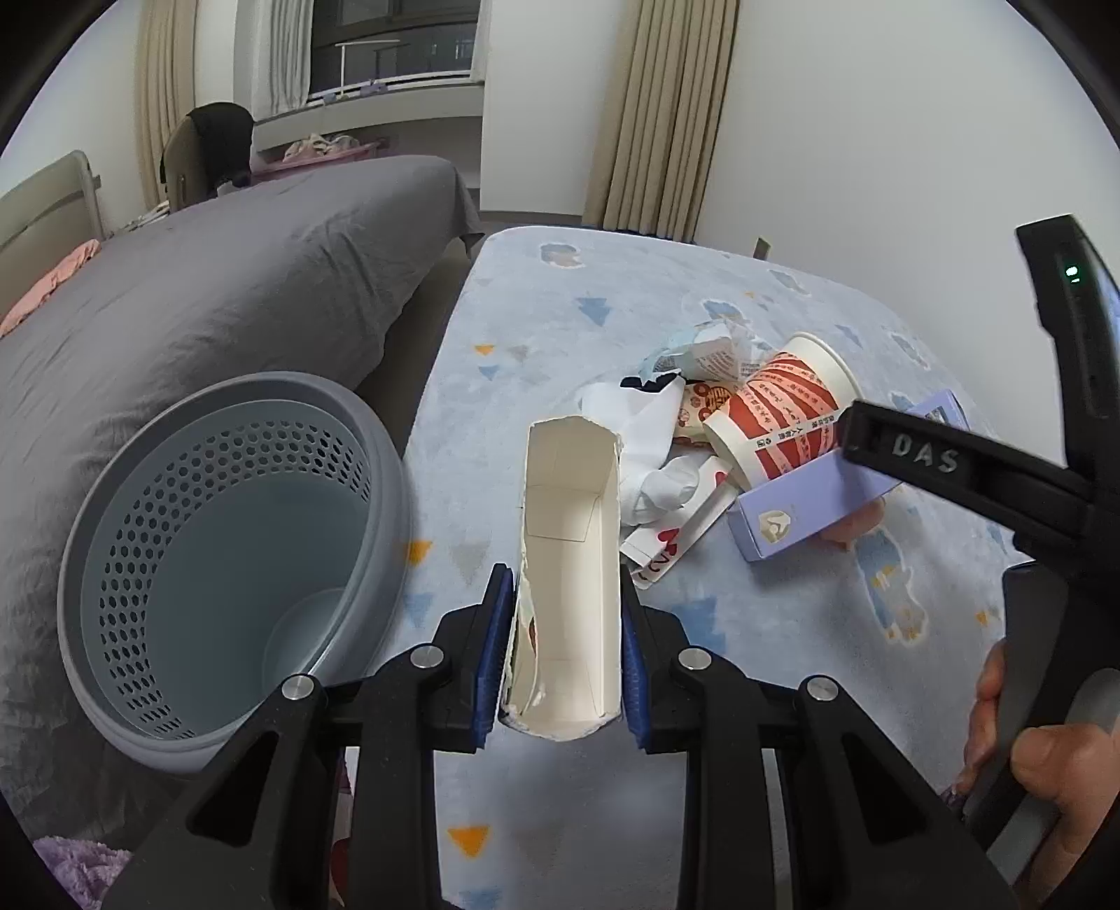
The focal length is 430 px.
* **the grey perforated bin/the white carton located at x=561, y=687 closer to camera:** white carton
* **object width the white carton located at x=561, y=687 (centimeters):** 2.4
